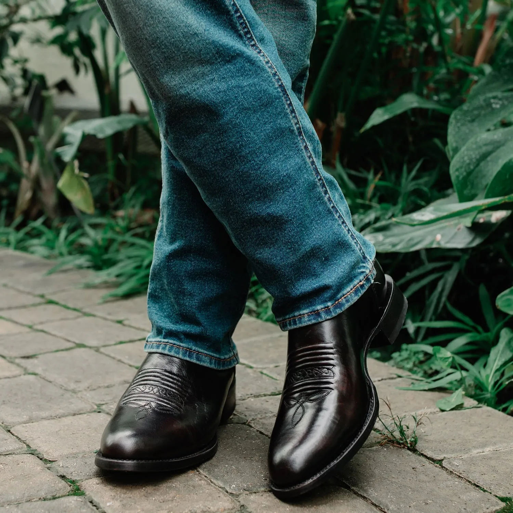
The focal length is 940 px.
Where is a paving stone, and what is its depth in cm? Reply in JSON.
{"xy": [79, 368], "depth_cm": 141.7}
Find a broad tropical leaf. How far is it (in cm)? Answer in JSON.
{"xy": [434, 233], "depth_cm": 149.0}
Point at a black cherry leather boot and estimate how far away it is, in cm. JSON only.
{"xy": [330, 390], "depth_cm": 104.1}
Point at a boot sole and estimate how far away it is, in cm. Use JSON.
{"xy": [343, 457], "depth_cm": 101.6}
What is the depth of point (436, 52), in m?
2.149
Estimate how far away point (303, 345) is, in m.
1.064
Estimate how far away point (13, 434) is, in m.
1.159
